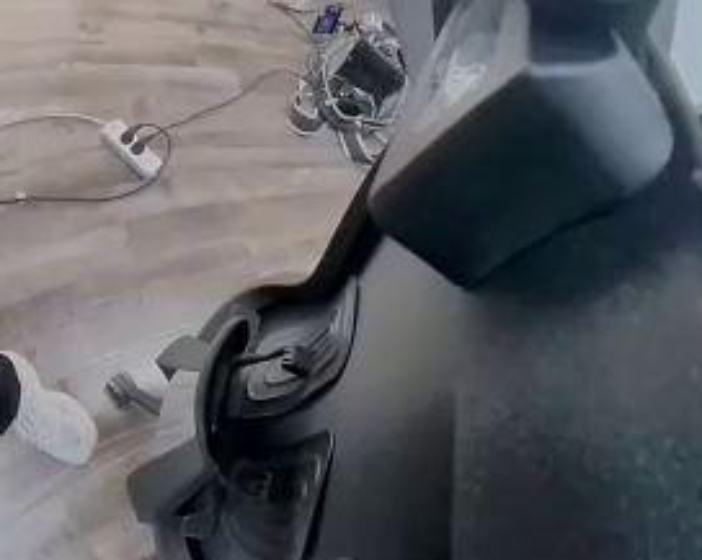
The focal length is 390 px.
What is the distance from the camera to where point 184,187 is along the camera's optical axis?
1102 millimetres

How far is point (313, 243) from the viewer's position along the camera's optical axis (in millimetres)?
1272

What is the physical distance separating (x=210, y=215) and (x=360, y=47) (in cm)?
99.9

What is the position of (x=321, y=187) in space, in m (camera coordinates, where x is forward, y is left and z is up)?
(1.382, 0.103, 0.309)

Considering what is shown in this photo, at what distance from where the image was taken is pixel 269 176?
1.28m

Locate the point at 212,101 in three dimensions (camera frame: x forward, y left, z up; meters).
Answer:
(1.258, 0.439, 0.549)

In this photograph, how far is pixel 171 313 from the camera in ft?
3.13

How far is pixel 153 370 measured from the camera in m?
0.88

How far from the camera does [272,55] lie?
4.873 feet

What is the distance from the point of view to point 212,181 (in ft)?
3.79

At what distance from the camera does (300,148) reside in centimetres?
139.5

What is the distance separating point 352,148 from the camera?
1524 mm

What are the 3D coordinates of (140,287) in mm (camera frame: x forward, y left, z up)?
(937, 489, -1)
